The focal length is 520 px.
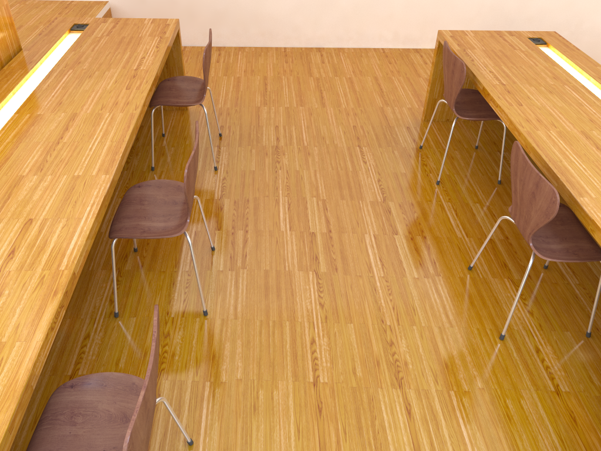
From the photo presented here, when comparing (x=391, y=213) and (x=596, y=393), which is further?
(x=391, y=213)

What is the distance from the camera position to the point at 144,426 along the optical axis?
3.57 ft

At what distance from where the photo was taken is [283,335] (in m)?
2.07

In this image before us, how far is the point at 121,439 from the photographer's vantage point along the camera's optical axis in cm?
132

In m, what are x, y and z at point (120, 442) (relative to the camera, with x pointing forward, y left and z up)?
(1.31, 0.46, -0.55)

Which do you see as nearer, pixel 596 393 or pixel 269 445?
pixel 269 445

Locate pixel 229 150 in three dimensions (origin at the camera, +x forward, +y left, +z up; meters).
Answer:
(3.21, 0.44, 0.46)

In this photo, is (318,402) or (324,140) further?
(324,140)

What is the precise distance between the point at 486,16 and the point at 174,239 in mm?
3635

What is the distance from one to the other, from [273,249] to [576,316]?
1356 mm

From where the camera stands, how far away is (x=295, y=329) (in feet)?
6.89

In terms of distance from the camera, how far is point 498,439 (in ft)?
5.74

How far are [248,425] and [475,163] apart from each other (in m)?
2.15

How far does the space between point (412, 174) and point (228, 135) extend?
120 centimetres

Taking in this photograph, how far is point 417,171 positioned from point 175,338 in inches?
68.6

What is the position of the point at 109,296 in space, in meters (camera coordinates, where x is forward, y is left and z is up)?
(2.21, 0.81, -0.30)

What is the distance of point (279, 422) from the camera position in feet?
5.82

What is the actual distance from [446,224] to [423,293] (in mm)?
544

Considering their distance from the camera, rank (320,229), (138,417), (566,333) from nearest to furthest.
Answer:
(138,417)
(566,333)
(320,229)

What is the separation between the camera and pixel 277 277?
2.33 metres

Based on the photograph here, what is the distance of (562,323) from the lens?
7.10ft

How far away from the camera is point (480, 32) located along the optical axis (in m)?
3.25

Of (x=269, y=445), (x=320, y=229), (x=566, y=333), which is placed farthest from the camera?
(x=320, y=229)
